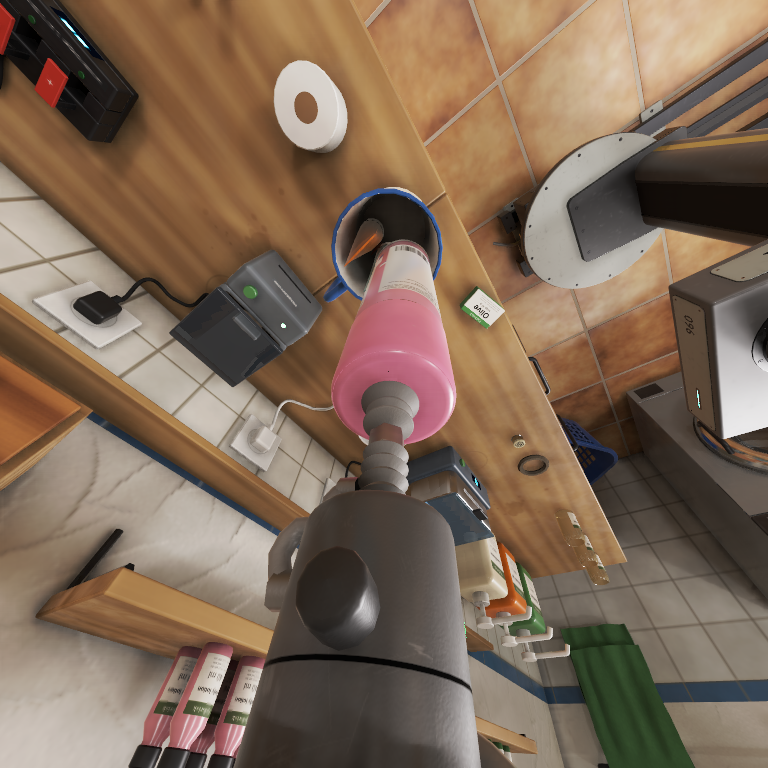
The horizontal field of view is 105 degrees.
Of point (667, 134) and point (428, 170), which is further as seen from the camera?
point (667, 134)

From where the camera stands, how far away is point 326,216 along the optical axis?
1.395 feet

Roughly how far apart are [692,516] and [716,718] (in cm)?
78.2

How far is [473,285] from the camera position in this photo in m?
0.47

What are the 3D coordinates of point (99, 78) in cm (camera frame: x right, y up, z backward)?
(-32.2, 34.5, -32.9)

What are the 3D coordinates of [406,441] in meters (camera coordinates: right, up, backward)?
(0.011, -0.027, -0.138)

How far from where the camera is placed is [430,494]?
0.62 metres

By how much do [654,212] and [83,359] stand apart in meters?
1.35

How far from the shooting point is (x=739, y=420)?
0.47 m

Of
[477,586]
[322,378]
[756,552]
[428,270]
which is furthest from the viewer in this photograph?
[756,552]

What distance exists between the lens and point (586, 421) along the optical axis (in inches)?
68.17

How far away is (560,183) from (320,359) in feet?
3.03

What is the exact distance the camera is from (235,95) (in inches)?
14.02

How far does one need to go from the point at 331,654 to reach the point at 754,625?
209.2 cm

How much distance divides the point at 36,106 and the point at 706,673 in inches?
95.60

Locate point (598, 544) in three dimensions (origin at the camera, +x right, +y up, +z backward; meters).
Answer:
(0.651, -0.487, -0.884)

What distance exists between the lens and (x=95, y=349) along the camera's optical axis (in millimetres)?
408

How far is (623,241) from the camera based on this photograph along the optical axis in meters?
0.95

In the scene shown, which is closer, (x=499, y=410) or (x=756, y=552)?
(x=499, y=410)

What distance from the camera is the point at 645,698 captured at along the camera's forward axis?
114.6 centimetres

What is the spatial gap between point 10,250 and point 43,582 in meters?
0.41

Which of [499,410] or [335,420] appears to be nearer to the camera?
[499,410]

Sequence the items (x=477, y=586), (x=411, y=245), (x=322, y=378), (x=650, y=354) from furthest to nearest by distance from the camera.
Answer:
(x=650, y=354) > (x=477, y=586) > (x=322, y=378) > (x=411, y=245)
